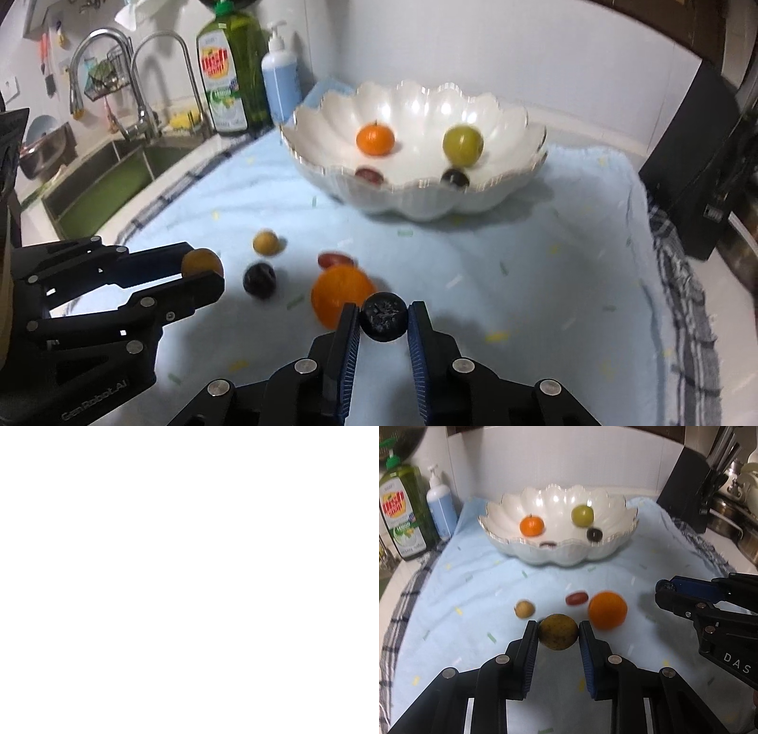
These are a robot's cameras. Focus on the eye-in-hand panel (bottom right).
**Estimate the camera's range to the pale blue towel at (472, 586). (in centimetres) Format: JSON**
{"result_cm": 24.2}

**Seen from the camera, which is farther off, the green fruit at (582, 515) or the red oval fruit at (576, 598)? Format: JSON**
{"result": "green fruit"}

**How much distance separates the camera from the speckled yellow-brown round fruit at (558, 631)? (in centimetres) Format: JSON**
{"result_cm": 11.0}

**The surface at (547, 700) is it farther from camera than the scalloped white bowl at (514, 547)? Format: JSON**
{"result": false}

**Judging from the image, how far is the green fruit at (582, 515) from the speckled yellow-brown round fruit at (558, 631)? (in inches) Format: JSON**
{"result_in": 10.9}

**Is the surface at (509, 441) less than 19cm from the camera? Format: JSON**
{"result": false}

